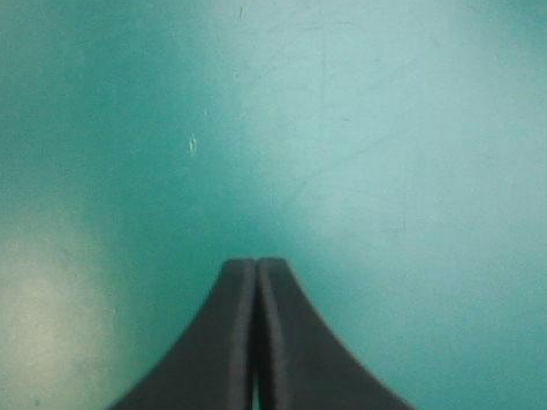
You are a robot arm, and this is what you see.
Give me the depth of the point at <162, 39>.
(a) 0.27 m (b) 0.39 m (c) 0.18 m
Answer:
(a)
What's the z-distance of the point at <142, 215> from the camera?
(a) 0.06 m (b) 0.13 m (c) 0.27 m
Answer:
(c)
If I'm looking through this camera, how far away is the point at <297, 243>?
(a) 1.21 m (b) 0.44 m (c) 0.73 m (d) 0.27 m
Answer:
(d)
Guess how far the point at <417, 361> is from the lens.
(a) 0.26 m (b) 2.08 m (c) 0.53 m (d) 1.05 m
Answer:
(a)
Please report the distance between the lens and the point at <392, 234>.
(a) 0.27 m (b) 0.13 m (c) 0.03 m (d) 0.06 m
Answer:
(a)
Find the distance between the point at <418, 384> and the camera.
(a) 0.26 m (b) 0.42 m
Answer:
(a)
